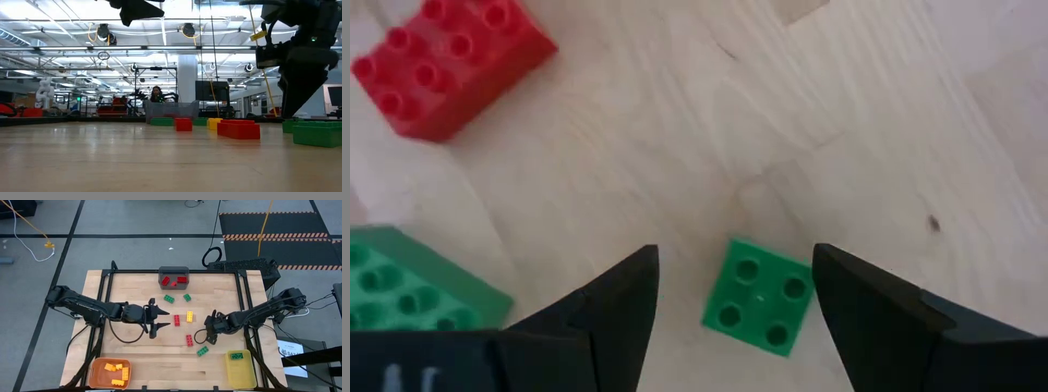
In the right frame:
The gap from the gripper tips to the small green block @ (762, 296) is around 1.7 cm.
